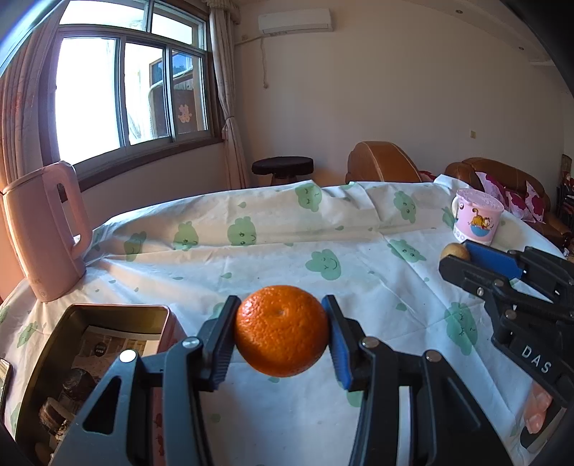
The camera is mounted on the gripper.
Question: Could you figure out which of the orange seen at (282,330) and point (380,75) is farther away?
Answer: point (380,75)

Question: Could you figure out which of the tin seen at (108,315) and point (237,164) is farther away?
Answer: point (237,164)

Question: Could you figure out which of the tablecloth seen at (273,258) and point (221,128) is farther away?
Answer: point (221,128)

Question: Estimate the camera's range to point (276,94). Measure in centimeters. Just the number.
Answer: 199.2

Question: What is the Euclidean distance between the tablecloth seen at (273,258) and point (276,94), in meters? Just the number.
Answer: 2.382

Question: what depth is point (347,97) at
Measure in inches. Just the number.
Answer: 73.1

